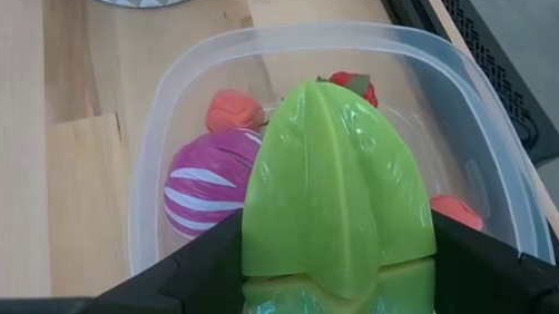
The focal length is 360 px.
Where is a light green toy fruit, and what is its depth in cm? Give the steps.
Position in the image: (337, 227)
Endpoints: (243, 219), (430, 219)
Apparent size = 430 - 243 = 187 px
True size: about 4.6 cm
Distance from the camera = focal length * true size / apparent size = 360 * 4.6 / 187 = 8.9 cm
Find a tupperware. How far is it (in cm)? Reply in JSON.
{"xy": [442, 108], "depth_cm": 19.8}
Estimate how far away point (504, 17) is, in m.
1.442
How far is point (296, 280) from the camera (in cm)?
8.6
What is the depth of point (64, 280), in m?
0.173
